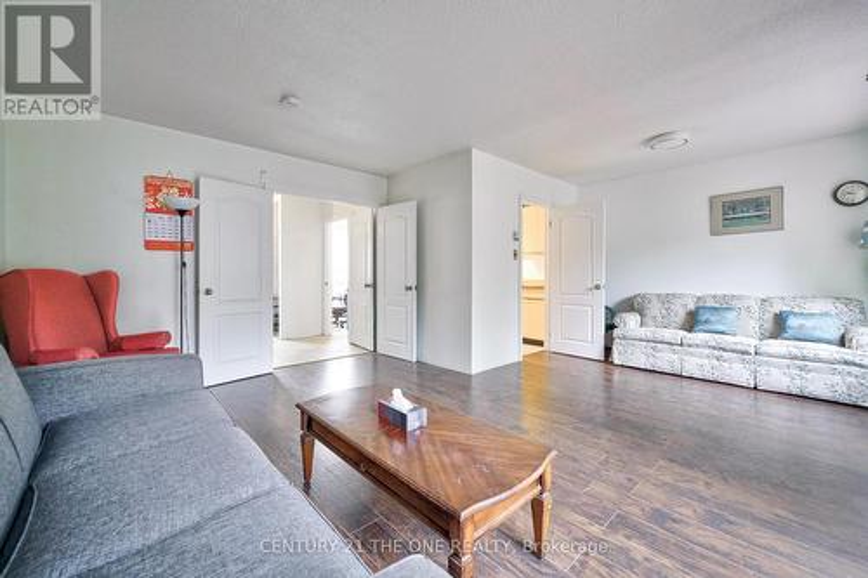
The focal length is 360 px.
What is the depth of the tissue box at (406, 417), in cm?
162.5
